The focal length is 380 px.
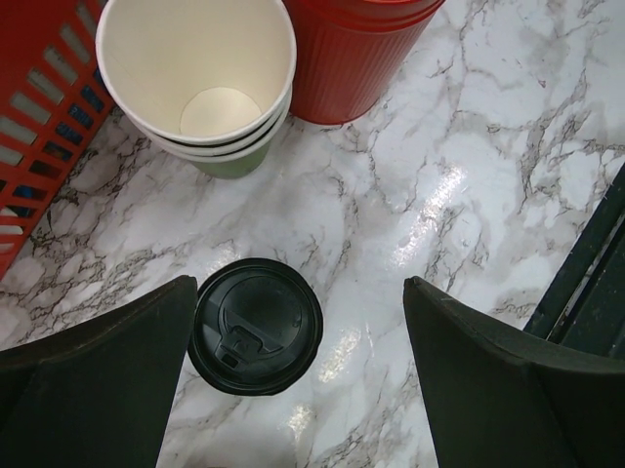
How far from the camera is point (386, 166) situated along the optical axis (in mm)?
328

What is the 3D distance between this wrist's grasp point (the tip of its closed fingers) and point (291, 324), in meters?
0.133

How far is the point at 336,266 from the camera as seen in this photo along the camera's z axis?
1.039 ft

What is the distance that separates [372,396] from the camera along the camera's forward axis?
313mm

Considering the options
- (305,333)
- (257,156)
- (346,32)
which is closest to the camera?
(346,32)

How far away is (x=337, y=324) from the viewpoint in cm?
31.3

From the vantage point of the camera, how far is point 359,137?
327 millimetres

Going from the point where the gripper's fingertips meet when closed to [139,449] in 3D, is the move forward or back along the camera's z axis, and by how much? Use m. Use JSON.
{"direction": "back", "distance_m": 0.047}

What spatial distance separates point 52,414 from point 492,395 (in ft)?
0.277

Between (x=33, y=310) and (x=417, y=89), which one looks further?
(x=417, y=89)

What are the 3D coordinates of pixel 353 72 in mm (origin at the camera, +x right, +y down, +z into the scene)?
(24, -104, 238)

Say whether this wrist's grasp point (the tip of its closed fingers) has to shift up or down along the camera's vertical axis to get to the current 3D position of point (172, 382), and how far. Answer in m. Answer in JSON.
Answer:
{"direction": "down", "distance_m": 0.029}

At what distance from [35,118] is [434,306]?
9.45 inches

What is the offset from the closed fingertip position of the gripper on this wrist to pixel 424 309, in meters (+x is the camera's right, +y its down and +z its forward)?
(0.042, 0.004, -0.026)

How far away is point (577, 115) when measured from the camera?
356 mm

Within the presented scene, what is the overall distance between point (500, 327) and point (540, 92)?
1.132 feet

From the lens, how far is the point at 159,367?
4.53 inches

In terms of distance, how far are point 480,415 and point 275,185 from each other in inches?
10.10

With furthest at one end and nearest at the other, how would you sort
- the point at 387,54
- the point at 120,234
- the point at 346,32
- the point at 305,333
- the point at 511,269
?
the point at 511,269 > the point at 120,234 > the point at 305,333 > the point at 387,54 > the point at 346,32

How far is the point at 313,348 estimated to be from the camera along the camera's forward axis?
0.269 metres

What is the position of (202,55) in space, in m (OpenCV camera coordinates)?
(-0.070, -0.114, 0.236)

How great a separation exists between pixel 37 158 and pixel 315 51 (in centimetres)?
18.5

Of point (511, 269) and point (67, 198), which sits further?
point (511, 269)

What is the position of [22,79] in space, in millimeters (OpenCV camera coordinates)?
(-150, -82, 194)

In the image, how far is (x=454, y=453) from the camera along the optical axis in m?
0.098

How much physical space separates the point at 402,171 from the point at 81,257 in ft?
0.882
